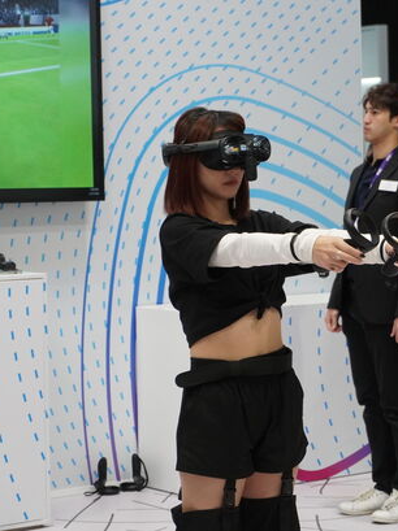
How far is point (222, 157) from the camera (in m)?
4.145
